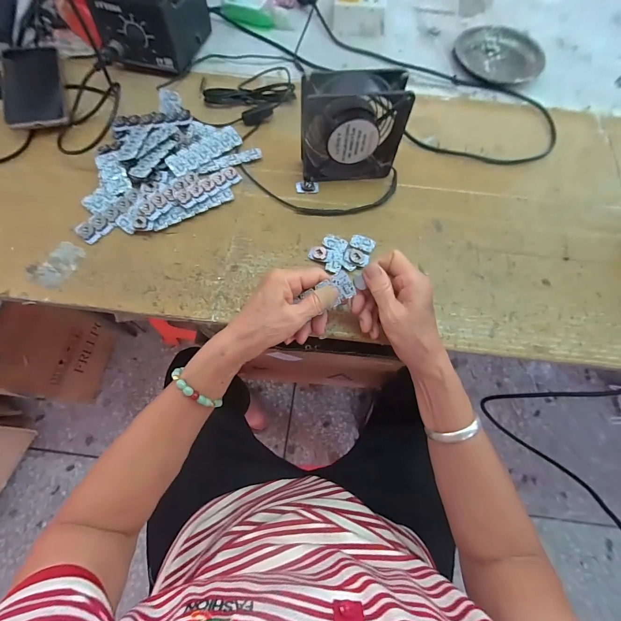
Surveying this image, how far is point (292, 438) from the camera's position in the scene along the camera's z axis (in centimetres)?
101.4

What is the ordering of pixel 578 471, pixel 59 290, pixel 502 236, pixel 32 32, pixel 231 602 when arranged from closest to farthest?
1. pixel 231 602
2. pixel 59 290
3. pixel 502 236
4. pixel 32 32
5. pixel 578 471

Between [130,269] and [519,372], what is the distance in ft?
4.167

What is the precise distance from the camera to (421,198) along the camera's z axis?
16.84 inches

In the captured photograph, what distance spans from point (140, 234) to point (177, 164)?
107 mm

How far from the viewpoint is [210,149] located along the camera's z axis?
43.2cm

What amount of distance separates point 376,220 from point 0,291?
456mm

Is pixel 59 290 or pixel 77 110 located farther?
pixel 77 110

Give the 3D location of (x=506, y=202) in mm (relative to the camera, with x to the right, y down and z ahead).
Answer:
(272, -149, 436)

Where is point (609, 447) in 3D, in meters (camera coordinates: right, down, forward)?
(1.014, 0.465, 1.068)

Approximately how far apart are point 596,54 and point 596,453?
1.152 m

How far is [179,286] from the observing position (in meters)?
0.371

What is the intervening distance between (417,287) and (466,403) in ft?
0.423

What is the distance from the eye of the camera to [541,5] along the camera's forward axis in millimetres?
603

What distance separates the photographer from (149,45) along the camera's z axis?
460 millimetres

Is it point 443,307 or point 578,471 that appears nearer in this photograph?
point 443,307

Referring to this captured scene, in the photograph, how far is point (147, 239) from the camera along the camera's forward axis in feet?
1.285

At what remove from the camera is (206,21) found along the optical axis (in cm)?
51.5

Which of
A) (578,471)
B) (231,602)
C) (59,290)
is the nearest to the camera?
(231,602)

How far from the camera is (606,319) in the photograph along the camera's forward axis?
376mm

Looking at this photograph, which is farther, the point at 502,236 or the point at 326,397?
the point at 326,397

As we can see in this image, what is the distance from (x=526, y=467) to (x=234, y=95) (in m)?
1.316

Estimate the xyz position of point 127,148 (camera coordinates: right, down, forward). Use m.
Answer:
(-0.238, -0.211, 0.409)
